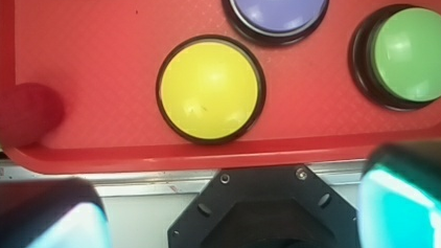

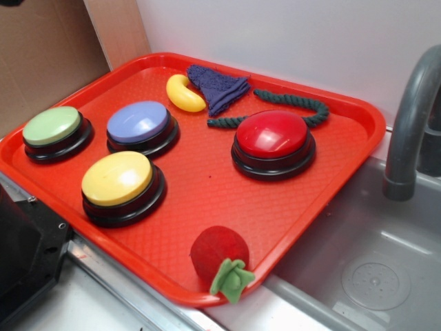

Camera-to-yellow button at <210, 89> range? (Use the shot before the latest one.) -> 26.3 cm
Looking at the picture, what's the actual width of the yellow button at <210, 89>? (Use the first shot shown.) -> 8.4 cm
